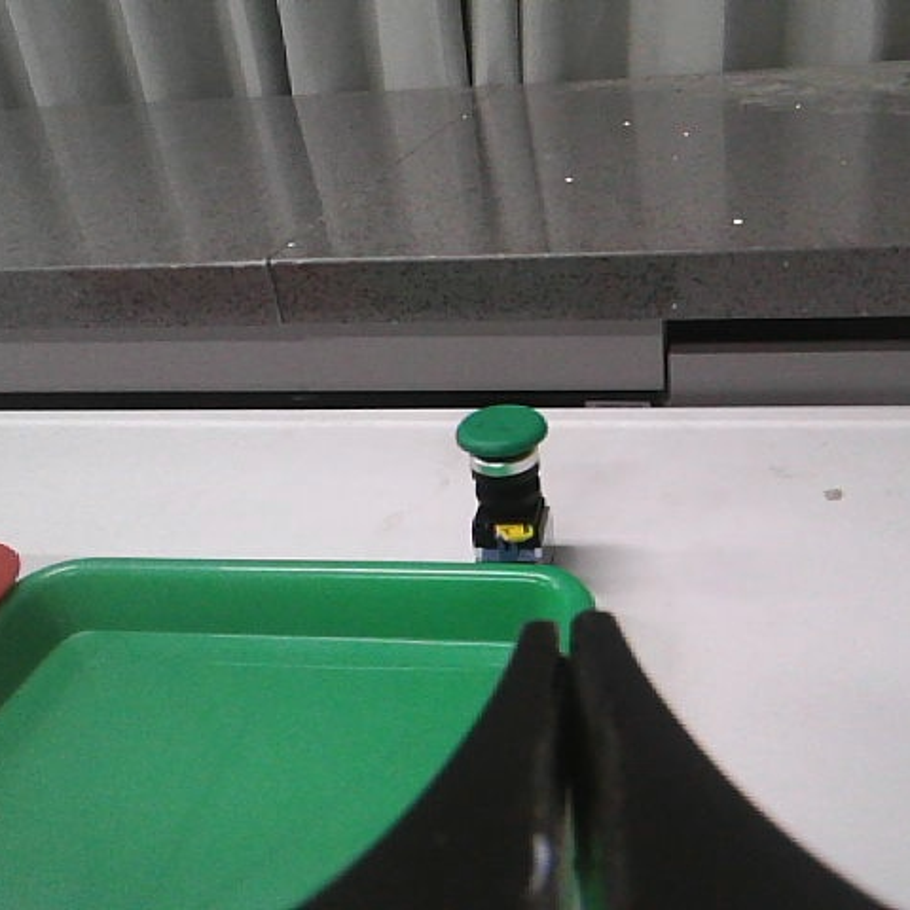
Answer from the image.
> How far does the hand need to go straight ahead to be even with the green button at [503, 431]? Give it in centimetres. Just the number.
26.1
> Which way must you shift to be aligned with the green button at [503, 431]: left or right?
left
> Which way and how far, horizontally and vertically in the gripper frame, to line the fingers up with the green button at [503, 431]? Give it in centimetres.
left by 2.8; down by 6.3
